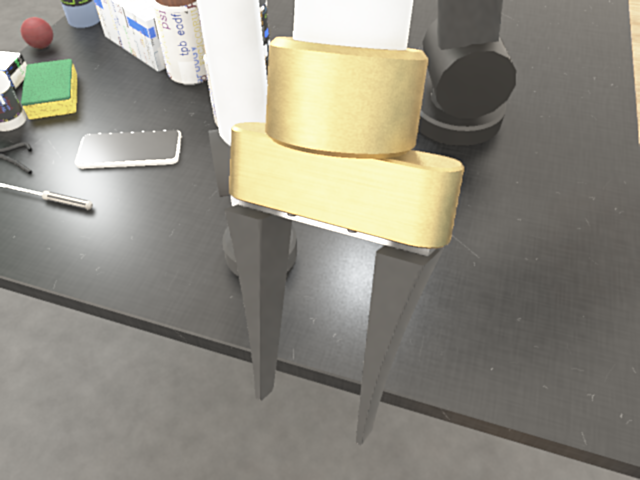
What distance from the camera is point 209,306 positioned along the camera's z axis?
0.64 meters

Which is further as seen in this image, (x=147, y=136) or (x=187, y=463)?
(x=187, y=463)

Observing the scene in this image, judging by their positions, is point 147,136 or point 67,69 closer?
point 147,136

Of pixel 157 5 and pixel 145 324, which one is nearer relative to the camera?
pixel 145 324

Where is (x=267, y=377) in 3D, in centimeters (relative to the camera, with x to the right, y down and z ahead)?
(-3.2, 8.3, 33.7)

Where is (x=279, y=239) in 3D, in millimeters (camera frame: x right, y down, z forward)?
(-22, 0, 308)

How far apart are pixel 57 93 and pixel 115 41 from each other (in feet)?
0.66

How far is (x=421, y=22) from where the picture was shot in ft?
3.46

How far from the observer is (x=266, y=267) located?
0.995 ft

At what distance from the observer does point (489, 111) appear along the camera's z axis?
78.8 cm

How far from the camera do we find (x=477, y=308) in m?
0.64

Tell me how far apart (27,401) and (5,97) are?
821 millimetres

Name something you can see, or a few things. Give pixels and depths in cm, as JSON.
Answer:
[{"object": "phone", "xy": [129, 149], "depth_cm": 80.4}, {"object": "box", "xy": [133, 29], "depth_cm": 92.4}]

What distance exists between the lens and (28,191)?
0.75 meters

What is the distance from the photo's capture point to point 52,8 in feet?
8.40

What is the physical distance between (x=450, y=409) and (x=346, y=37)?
1.423 ft

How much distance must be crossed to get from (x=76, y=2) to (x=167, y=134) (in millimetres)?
387

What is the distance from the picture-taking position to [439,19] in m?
0.74
